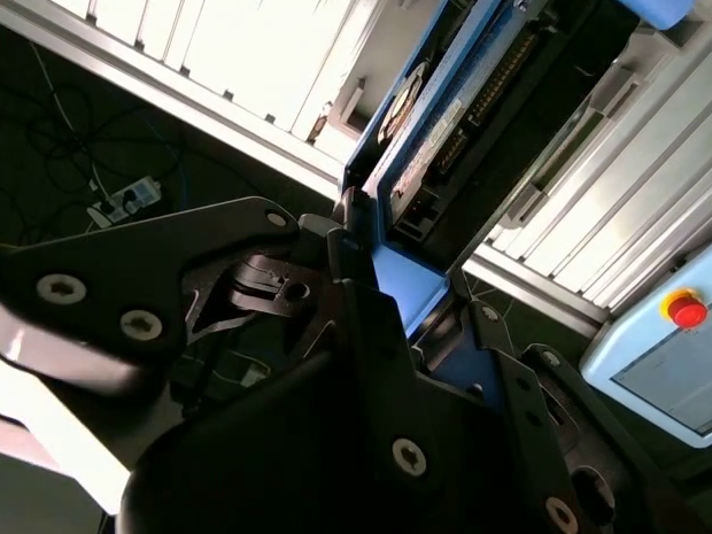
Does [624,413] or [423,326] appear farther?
[624,413]

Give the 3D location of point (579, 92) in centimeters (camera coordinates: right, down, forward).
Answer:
(5.5, -4.3, 11.2)

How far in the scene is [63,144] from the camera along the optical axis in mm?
1265

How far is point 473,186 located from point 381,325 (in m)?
0.06

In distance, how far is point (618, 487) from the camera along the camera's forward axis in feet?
0.31

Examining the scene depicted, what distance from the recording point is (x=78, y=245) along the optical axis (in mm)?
76

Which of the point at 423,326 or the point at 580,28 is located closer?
the point at 580,28

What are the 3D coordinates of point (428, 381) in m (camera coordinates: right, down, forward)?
(0.015, 0.023, 0.093)

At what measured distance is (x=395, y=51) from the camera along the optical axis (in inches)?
14.08

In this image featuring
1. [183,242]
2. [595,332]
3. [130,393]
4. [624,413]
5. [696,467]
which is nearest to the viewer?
[130,393]

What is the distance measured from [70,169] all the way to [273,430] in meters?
1.51

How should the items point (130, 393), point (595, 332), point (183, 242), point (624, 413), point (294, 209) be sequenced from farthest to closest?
point (624, 413) → point (294, 209) → point (595, 332) → point (183, 242) → point (130, 393)

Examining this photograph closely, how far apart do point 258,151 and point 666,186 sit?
0.38 m

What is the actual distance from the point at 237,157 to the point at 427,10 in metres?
1.02

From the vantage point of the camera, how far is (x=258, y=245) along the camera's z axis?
0.10 m

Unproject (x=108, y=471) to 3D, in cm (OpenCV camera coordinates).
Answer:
(-3.4, 2.8, 6.1)

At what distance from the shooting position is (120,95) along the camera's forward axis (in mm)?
1203

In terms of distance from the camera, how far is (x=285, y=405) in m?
0.07

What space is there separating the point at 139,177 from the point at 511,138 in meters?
1.38

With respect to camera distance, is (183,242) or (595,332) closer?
(183,242)

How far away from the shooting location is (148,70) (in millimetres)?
378

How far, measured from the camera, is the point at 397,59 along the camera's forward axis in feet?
1.18

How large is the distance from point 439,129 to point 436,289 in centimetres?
4.8
